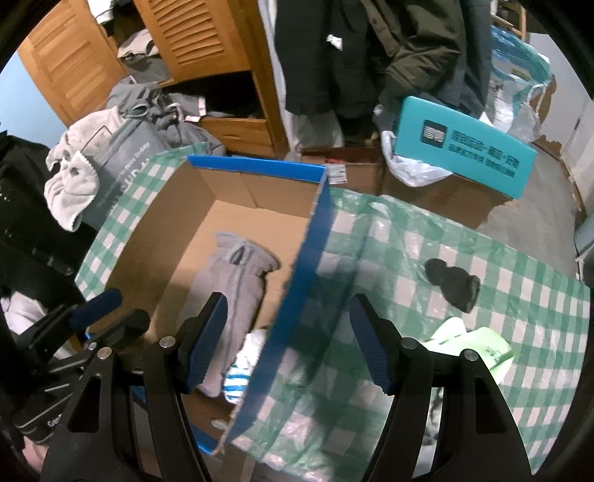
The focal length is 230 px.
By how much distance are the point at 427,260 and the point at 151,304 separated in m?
0.418

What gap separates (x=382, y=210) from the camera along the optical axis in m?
0.304

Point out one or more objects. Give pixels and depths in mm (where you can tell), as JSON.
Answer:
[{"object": "checked cloth", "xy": [408, 259], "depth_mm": 278}, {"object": "pale green cloth", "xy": [479, 344]}]

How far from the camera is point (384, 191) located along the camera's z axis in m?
0.633

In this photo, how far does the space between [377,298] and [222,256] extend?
7.85 inches

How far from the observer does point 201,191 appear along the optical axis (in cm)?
36.5

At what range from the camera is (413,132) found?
0.377 metres

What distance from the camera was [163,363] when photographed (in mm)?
62

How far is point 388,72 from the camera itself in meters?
0.340

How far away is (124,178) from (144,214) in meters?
0.358

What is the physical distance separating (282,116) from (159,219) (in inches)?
20.67

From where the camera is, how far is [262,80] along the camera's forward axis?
23.73 inches

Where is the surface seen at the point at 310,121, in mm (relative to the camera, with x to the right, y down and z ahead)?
(76, -388, 673)

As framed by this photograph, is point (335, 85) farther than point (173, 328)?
Yes

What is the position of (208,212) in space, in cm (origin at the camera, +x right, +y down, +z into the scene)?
(-14.3, -4.9, 39.6)

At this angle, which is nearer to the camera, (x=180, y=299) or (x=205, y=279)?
(x=205, y=279)

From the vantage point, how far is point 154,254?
0.303 metres

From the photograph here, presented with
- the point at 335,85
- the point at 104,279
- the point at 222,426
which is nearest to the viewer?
the point at 222,426
